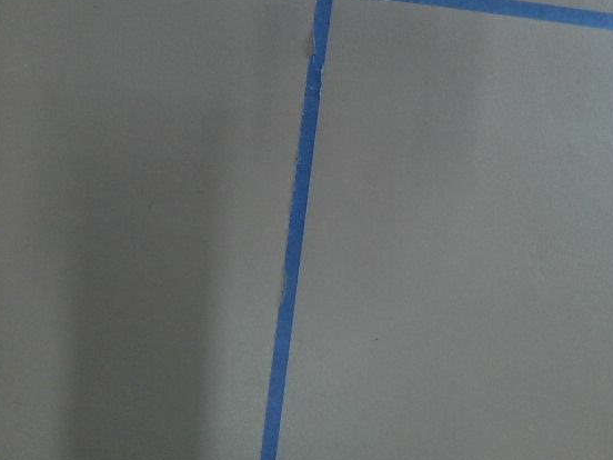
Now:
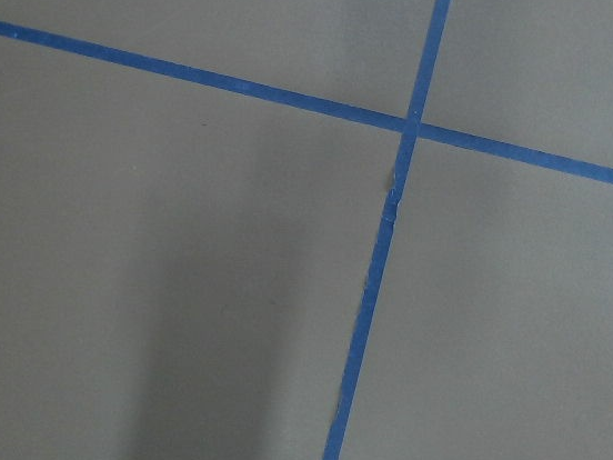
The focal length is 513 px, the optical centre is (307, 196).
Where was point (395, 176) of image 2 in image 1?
[315, 39]
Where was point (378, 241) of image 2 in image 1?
[304, 113]
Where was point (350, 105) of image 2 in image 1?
out of view
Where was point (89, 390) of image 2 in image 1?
[21, 309]
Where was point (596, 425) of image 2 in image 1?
[544, 269]
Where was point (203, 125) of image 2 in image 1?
[94, 7]
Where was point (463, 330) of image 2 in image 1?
[403, 194]
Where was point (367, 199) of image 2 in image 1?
[287, 69]
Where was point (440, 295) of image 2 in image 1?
[375, 161]
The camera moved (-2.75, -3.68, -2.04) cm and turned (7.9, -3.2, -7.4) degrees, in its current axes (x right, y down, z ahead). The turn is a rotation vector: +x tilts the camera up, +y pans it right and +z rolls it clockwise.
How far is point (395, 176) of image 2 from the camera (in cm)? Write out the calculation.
In image 1: (315, 39)
Lens distortion: small
With the camera's turn undone = (315, 39) rotated by (-7.9, 3.2, 7.4) degrees = (358, 117)
Disparity in y = 117 - 176 = -59 px
Pixels from centre = 117 - 196 = -79 px
Depth = (focal length * move down - pixels from centre * move ahead) / disparity = (513 * (-3.68) - (-79) * (-2.04)) / (-59) = (-1887.84 - 161.16) / (-59) = -2049 / (-59) = 34.7 cm
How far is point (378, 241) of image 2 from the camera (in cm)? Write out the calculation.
In image 1: (304, 113)
Lens distortion: small
With the camera's turn undone = (304, 113) rotated by (-7.9, 3.2, 7.4) degrees = (339, 186)
Disparity in y = 186 - 241 = -55 px
Pixels from centre = 186 - 196 = -10 px
Depth = (focal length * move down - pixels from centre * move ahead) / disparity = (513 * (-3.68) - (-10) * (-2.04)) / (-55) = (-1887.84 - 20.4) / (-55) = -1908.24 / (-55) = 34.7 cm
